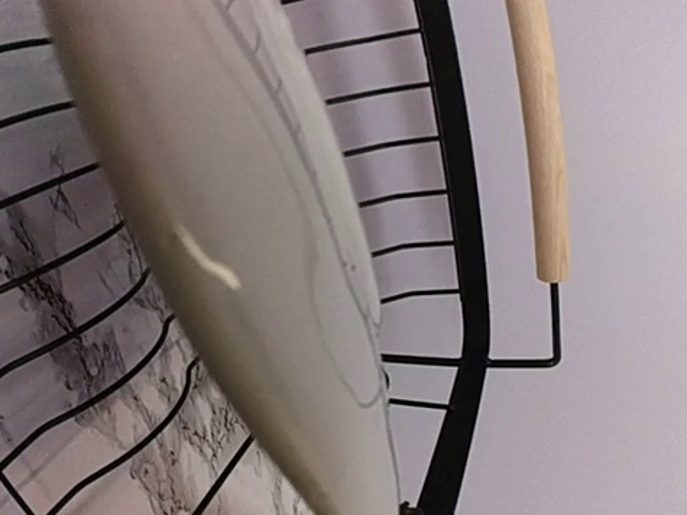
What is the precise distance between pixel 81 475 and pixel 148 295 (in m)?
0.096

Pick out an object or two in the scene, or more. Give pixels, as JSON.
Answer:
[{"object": "plate", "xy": [245, 227]}]

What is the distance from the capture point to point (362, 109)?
1.250 ft

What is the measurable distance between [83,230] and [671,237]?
39.1 centimetres

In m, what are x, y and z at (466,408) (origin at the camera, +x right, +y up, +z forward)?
(0.055, -0.068, 0.213)

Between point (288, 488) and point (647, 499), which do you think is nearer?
point (288, 488)

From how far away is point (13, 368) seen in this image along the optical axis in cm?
16.7

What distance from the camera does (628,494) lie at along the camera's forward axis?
0.390 meters

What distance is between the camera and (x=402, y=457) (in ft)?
1.518

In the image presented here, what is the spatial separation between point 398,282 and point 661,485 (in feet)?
1.074

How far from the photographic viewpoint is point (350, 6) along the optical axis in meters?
0.356

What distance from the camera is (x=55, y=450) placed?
179mm

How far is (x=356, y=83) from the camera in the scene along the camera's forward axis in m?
0.373

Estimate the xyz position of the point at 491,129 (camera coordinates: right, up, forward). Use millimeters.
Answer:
(109, 96, 353)

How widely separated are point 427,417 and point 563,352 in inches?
5.52

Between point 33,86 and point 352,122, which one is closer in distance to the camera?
point 33,86

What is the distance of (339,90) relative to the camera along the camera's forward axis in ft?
1.246

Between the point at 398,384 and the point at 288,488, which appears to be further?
the point at 398,384
